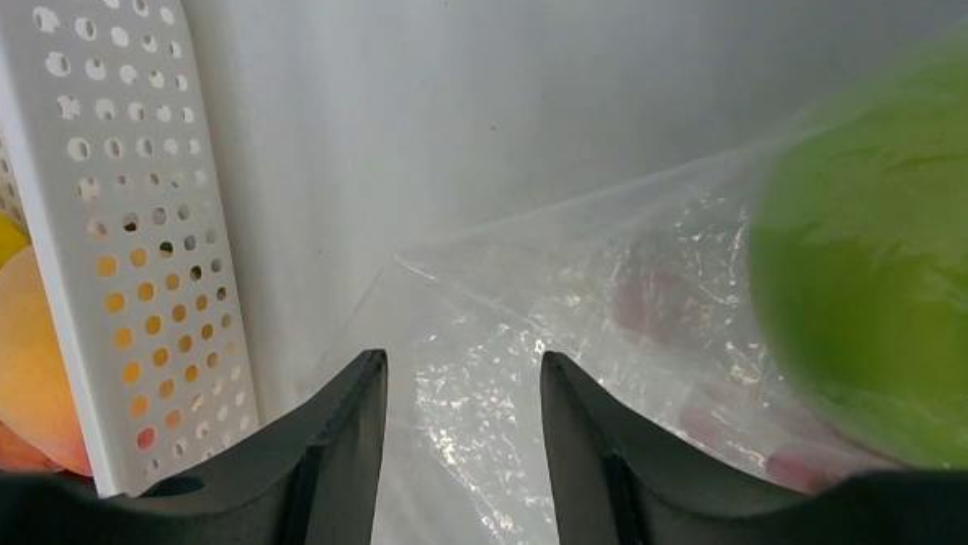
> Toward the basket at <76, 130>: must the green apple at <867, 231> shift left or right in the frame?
left
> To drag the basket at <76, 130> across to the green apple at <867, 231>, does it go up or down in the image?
down
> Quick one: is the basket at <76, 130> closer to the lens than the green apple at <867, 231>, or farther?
farther
